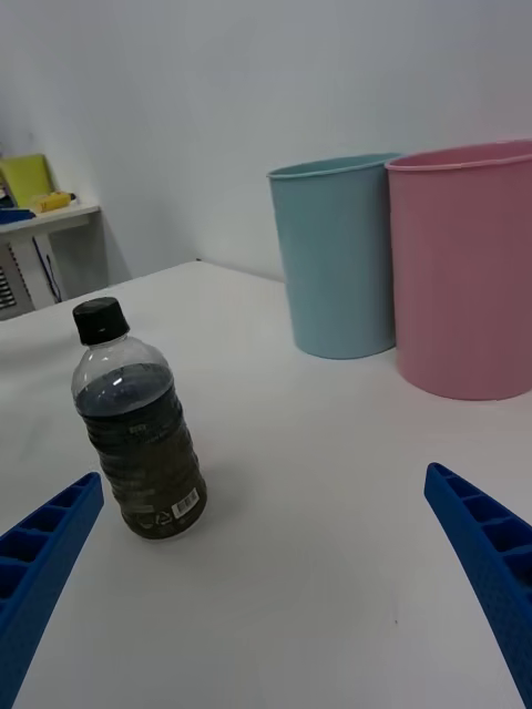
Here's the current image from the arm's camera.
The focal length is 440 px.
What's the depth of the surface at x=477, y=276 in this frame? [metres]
0.370 metres
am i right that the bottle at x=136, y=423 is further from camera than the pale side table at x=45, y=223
No
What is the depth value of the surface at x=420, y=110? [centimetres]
50.7 centimetres
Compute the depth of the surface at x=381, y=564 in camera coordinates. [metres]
0.288 metres
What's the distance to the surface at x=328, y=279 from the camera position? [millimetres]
498 millimetres
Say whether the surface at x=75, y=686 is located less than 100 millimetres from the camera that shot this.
No
